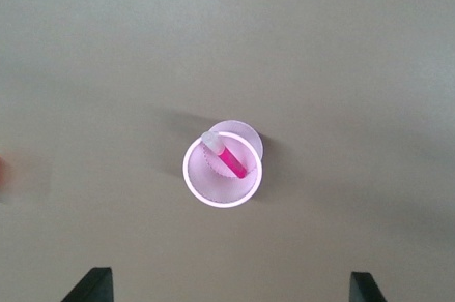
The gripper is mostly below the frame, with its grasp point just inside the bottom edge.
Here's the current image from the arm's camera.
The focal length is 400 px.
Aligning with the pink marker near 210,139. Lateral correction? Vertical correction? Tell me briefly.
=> Correction is 4.0 cm left and 4.4 cm up.
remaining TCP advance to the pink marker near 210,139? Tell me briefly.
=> It's 27.5 cm.
